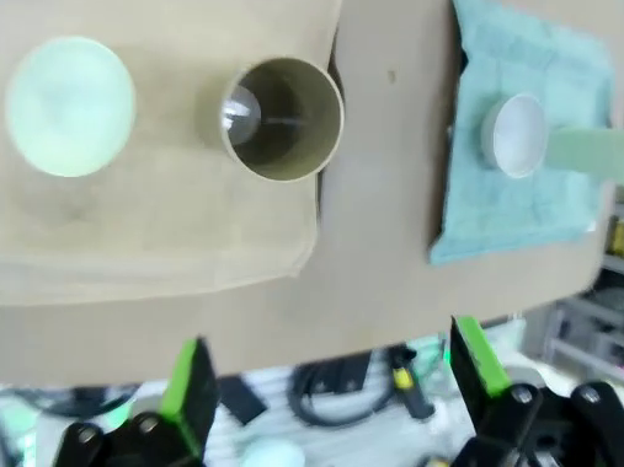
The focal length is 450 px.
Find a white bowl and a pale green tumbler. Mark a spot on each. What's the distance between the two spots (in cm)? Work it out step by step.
White bowl: pixel (515, 134), depth ≈ 62.1 cm
Pale green tumbler: pixel (609, 154), depth ≈ 59.4 cm
Difference across the image ≈ 14.7 cm
Depth difference = 62.1 − 59.4 = 2.7 cm
Total distance = √(difference across the image² + depth difference²) = √(14.7² + 2.7²) = 14.9 cm
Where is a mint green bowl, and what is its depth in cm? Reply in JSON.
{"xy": [72, 92], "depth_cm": 33.0}
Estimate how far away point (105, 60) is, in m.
0.328
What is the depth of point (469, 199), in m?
0.607
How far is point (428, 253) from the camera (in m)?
0.599
